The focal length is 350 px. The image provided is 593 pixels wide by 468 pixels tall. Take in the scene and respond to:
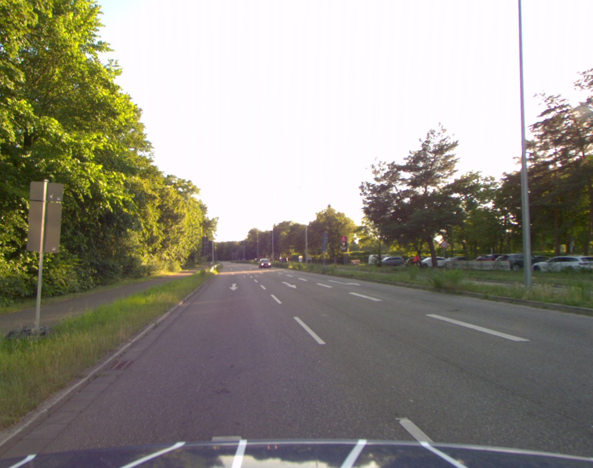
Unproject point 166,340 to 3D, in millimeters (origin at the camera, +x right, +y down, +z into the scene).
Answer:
(-2835, 2301, 7082)

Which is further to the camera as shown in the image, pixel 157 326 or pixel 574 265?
pixel 574 265

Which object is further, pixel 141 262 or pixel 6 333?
pixel 141 262

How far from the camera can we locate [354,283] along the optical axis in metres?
21.2

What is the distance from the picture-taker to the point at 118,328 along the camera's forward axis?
7083 mm

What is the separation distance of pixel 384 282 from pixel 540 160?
141 ft

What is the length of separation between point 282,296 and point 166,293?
5.07 metres

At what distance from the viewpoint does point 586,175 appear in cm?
3925

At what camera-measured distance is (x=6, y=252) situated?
986 cm

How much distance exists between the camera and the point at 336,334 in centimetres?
774

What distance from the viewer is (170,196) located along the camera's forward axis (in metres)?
35.3

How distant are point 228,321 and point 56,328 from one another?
4.24 m

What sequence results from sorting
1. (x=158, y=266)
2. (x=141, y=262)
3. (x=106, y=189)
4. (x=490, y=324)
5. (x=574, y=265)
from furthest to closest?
(x=158, y=266) > (x=574, y=265) > (x=141, y=262) > (x=106, y=189) > (x=490, y=324)

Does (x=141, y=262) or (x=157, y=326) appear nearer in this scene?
(x=157, y=326)

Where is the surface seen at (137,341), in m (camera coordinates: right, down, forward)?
(-3.31, 2.22, 6.69)

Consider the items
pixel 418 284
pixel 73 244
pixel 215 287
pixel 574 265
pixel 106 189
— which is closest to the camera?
pixel 106 189

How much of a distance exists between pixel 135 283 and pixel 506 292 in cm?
1939

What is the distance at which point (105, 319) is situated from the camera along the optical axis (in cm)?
773

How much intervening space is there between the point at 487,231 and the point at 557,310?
59.2 m

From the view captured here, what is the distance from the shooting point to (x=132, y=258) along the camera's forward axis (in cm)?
2394

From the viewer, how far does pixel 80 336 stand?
626cm

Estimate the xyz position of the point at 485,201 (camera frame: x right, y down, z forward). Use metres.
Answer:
(26.31, -4.37, 56.33)

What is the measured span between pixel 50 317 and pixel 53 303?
2.81 m
